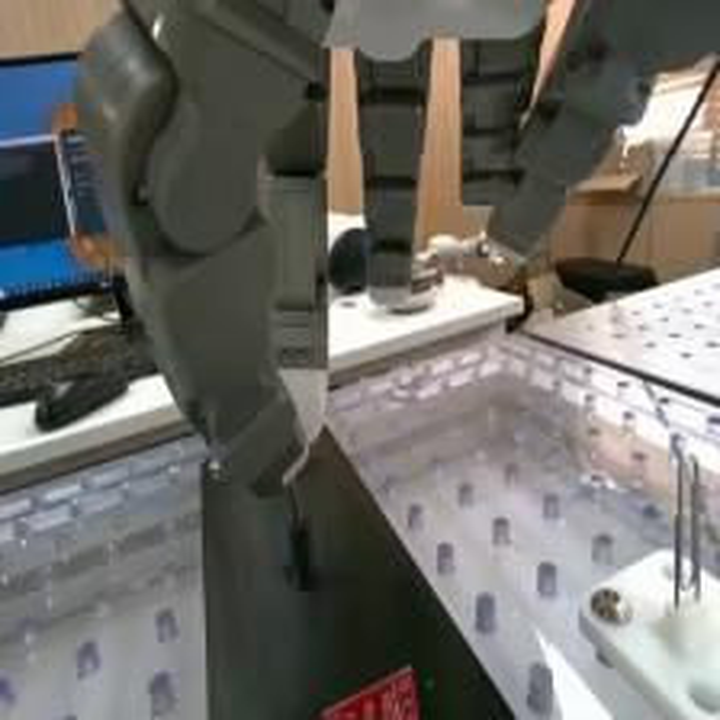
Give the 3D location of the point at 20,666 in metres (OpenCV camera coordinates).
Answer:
(-0.117, 0.079, 0.149)

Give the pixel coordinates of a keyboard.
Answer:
[72, 364]

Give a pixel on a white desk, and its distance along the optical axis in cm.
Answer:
(377,342), 62.6 cm

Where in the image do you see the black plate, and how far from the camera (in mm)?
(268, 644), 128 mm

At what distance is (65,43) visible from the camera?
201.6cm

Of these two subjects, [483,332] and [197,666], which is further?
[483,332]

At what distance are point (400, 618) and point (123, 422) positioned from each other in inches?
19.36

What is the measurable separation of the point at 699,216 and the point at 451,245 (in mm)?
1281

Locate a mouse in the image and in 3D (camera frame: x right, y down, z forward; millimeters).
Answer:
(78, 400), at (-346, 38, 529)

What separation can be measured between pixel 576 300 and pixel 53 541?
2516mm

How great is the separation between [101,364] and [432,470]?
25.06 inches

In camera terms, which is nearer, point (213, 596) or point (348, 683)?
point (348, 683)

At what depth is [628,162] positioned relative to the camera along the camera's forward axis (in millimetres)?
2503

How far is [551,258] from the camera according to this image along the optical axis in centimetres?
288.2

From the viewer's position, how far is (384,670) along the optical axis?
0.379ft

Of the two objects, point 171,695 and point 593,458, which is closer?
point 171,695

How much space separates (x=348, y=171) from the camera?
2.446 meters

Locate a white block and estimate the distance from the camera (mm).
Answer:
(650,618), 116 mm

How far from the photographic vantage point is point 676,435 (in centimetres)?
20.3

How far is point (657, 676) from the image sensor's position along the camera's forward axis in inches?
4.08

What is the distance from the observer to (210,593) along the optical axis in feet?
0.488

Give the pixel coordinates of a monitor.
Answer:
(33, 210)

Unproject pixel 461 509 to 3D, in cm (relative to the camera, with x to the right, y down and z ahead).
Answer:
(4.0, 4.7, 18.3)
